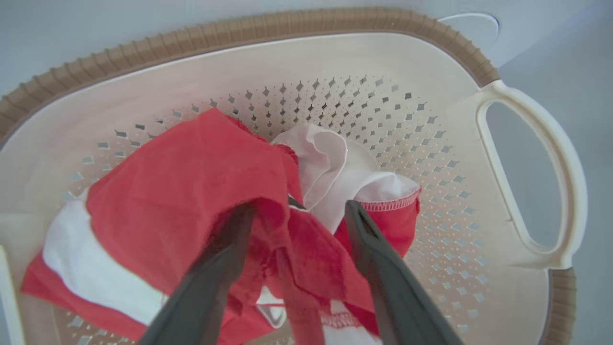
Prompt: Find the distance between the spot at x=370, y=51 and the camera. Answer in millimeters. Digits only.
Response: 146

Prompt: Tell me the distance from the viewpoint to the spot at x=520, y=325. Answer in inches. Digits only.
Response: 4.9

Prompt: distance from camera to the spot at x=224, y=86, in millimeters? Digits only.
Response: 143

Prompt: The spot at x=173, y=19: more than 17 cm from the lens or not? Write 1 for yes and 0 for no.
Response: 0

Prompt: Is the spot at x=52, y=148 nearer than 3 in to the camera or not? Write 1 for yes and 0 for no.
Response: 0

